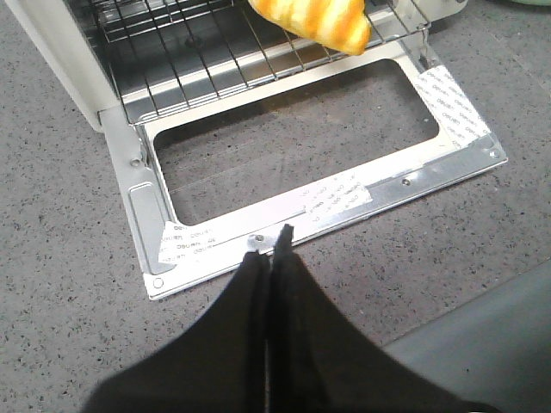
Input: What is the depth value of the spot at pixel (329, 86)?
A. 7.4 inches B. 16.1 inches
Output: B
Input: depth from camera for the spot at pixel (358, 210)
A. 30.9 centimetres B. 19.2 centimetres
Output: A
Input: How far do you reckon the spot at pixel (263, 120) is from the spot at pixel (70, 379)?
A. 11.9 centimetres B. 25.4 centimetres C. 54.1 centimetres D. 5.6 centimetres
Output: B
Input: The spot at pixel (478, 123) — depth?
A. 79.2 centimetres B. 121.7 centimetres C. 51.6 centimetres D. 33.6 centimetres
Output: D
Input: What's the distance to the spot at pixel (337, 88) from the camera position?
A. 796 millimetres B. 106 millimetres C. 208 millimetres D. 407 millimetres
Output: D
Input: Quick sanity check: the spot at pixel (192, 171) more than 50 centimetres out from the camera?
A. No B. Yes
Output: A
